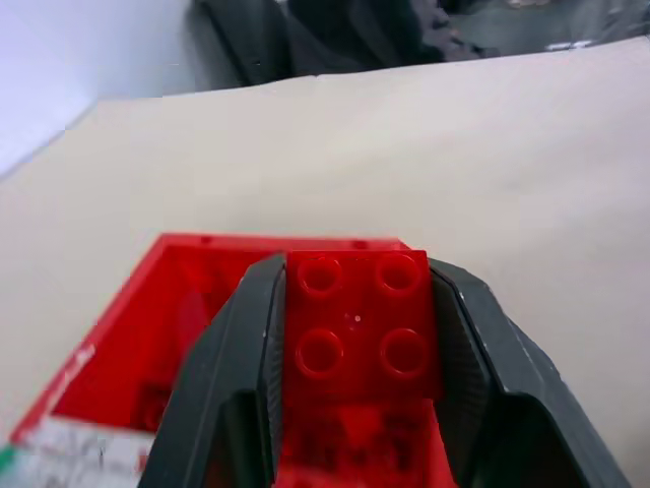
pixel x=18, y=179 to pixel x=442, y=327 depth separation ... 47.9 cm.
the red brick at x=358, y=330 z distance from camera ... 8.4 cm.
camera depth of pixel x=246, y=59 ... 88.1 cm.
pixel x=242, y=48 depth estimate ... 86.8 cm.
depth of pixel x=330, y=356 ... 8.2 cm.
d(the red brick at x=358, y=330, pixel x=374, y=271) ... 1.3 cm.
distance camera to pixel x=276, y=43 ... 89.7 cm.
